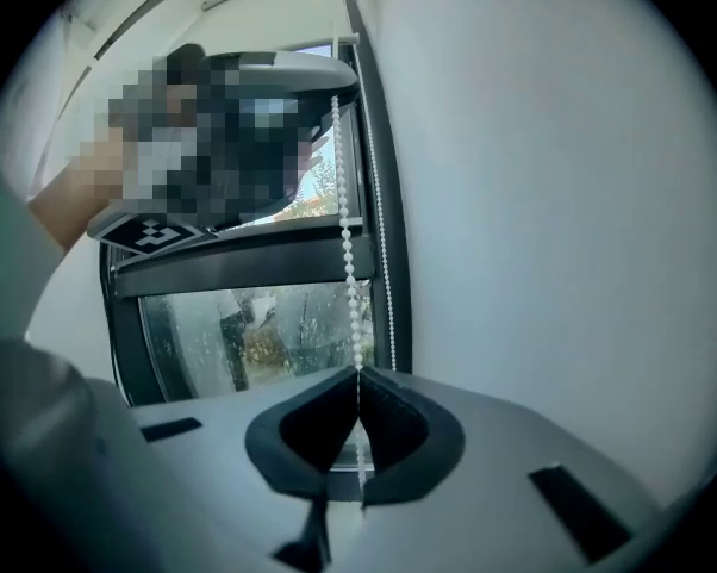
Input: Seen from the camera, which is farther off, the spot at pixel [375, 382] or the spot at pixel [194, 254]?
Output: It would be the spot at pixel [194, 254].
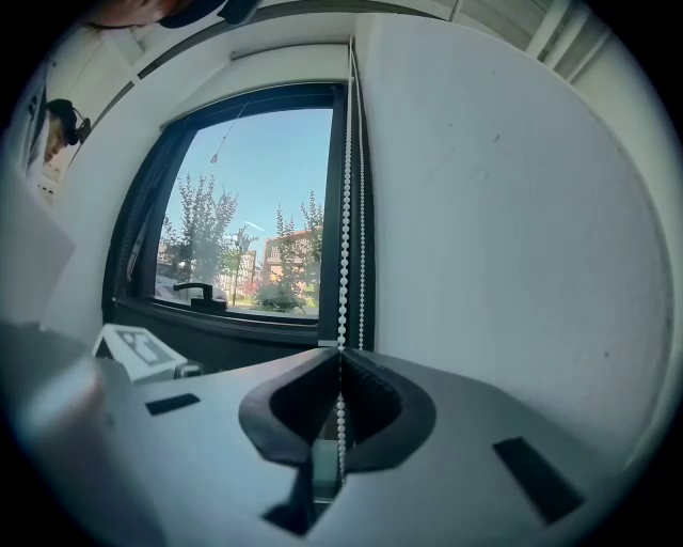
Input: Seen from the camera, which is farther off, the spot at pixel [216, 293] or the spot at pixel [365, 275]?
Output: It would be the spot at pixel [216, 293].
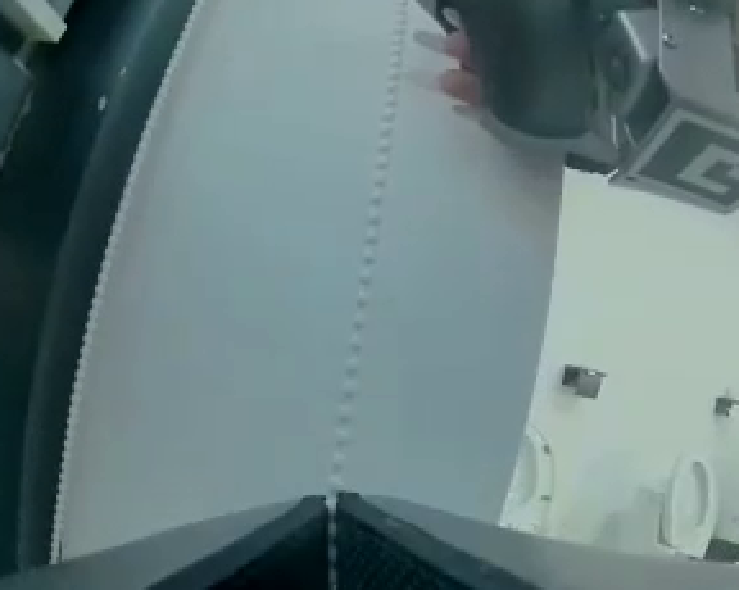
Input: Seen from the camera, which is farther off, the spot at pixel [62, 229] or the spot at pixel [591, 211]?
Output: It would be the spot at pixel [591, 211].
